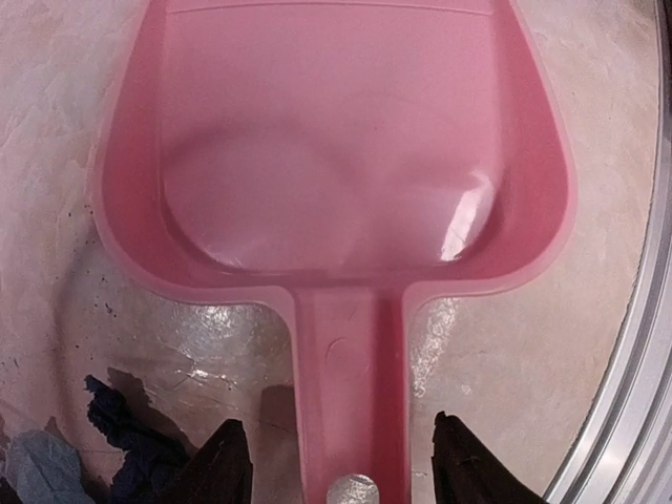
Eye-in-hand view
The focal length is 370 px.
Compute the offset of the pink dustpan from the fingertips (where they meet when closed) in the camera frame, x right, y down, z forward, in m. (0.000, -0.079, 0.023)
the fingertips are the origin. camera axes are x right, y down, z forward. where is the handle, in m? (0.002, -0.023, -0.008)
